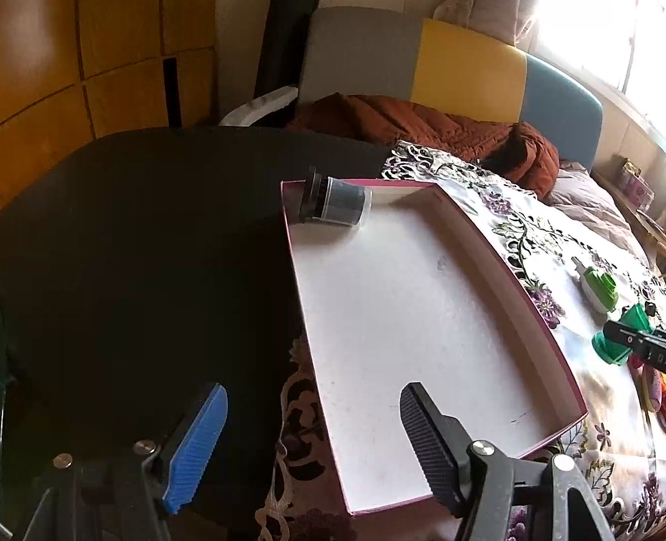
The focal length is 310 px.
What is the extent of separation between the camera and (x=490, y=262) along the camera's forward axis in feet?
0.871

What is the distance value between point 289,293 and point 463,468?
0.194 meters

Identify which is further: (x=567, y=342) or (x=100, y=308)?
(x=567, y=342)

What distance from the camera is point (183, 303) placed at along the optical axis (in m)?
0.222

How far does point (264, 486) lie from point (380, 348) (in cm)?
12.0

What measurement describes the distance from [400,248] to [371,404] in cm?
16.1

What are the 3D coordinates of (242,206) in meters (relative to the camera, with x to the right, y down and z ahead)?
(-0.100, -0.073, 0.324)

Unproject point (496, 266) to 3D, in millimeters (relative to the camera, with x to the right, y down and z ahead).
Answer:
(154, -7, 259)

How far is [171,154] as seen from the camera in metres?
0.434

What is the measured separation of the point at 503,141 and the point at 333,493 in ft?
2.835

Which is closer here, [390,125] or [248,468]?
[248,468]

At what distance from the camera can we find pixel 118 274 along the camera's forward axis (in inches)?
9.30

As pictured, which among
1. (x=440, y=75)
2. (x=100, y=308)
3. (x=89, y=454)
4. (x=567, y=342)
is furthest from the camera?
(x=440, y=75)

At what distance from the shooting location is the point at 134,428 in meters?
0.144

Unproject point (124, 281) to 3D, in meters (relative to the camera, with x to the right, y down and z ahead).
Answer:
(-0.189, 0.006, 0.231)

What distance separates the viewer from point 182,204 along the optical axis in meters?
0.322

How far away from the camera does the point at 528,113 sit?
0.780 metres

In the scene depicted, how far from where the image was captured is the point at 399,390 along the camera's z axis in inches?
7.26

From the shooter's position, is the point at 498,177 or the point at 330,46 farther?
the point at 330,46

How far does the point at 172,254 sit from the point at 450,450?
27.5 cm

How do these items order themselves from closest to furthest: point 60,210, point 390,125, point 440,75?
point 60,210 → point 390,125 → point 440,75

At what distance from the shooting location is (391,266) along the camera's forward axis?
271 millimetres

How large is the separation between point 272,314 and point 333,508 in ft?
0.468
